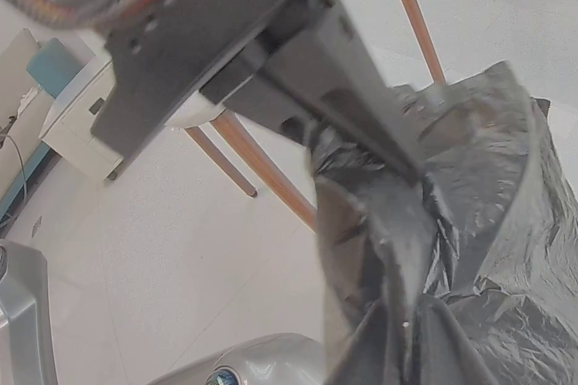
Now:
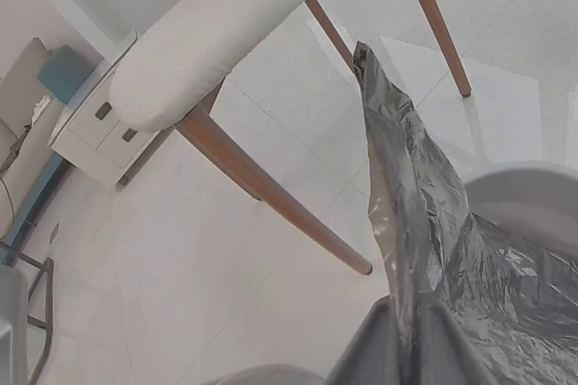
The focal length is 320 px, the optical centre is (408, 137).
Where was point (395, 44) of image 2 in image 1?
[384, 54]
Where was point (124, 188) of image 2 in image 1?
[112, 184]
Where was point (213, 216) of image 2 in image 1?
[206, 212]
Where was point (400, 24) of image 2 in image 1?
[390, 37]
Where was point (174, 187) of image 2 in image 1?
[165, 184]
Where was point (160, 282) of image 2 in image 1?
[152, 275]
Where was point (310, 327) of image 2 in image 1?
[303, 315]
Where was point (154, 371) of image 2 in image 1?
[145, 362]
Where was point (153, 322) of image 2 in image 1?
[145, 314]
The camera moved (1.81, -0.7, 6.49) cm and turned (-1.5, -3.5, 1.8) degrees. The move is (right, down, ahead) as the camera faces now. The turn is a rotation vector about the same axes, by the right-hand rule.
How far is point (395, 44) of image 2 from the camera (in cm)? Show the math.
In image 1: (384, 54)
Lens distortion: small
With the camera's turn undone = (384, 54) rotated by (1.5, 3.5, -1.8) degrees = (401, 46)
Disparity in x = 401 − 395 = 6 px, too small to triangulate
Depth by eye ≈ 95.4 cm
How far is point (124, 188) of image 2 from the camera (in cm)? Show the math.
In image 1: (112, 184)
Lens distortion: too large to triangulate
Depth by eye ≈ 112.0 cm
